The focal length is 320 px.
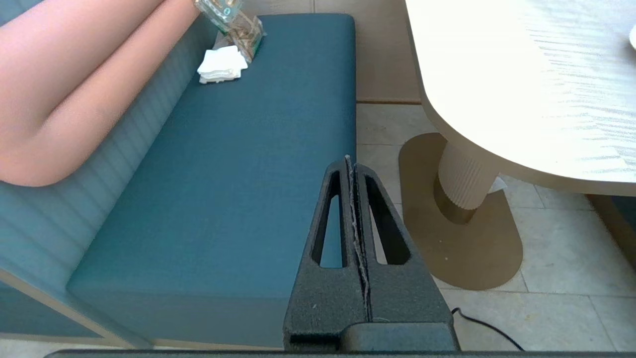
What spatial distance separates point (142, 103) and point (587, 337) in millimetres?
1409

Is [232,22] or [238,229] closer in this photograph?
[238,229]

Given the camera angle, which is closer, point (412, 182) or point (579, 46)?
point (579, 46)

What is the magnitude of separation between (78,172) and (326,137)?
0.53 m

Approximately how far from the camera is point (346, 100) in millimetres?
926

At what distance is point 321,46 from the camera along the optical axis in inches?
44.67

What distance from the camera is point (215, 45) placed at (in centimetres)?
109.1

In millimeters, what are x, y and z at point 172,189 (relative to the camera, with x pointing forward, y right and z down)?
(730, -333, 18)

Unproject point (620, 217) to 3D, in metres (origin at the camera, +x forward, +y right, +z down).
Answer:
(1.121, 1.064, 0.130)

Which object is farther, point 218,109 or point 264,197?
point 218,109

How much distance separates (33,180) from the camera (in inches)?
19.49

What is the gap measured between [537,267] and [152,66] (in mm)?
1310

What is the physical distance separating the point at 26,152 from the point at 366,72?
1364mm

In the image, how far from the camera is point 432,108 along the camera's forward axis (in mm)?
412

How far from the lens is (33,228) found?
21.26 inches

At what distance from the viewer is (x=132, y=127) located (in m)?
0.77

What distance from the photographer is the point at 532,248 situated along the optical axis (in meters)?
1.12

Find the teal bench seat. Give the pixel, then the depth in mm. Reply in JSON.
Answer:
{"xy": [239, 164], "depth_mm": 768}
